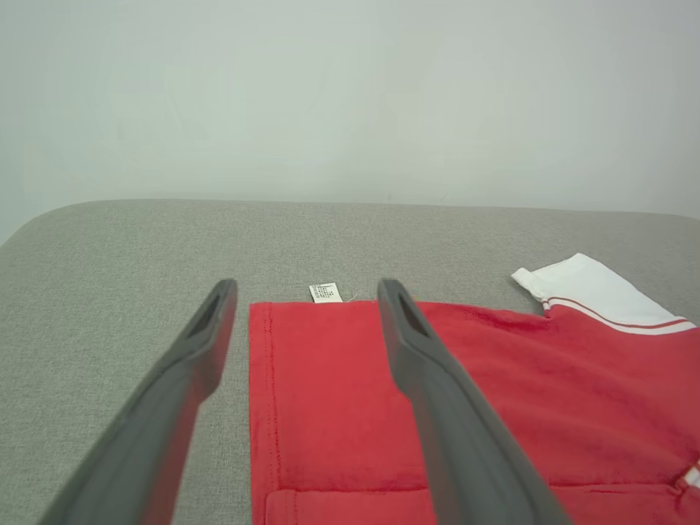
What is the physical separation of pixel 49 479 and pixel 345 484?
17.4 cm

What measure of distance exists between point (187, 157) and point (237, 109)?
0.117 meters

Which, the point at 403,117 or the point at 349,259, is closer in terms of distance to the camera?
the point at 349,259

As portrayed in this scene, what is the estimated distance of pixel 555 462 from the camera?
9.38 inches

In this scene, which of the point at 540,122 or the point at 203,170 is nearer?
the point at 203,170

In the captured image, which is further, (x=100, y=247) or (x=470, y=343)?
(x=100, y=247)

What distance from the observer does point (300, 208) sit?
1.510 ft

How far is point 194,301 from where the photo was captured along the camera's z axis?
297 mm

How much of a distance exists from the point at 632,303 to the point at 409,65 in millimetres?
410

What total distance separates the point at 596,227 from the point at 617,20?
317mm

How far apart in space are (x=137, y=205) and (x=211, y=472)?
345 millimetres

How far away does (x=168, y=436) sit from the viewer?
6.0 centimetres

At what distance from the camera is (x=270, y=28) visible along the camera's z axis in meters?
0.466

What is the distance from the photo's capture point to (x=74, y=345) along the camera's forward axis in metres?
0.249

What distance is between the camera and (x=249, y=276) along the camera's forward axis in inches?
12.99

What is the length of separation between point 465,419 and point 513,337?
0.263m

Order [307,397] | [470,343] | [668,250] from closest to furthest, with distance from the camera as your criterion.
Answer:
[307,397] < [470,343] < [668,250]

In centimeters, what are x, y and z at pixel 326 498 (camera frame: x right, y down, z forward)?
(-1.4, 13.3, 20.1)

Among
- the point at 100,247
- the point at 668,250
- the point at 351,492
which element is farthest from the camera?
the point at 668,250

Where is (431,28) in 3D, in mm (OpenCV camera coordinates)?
(114, -331, 506)

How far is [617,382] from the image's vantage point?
0.926ft

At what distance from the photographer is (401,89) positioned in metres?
0.549

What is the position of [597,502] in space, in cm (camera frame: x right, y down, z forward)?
(14.8, 14.5, 22.9)
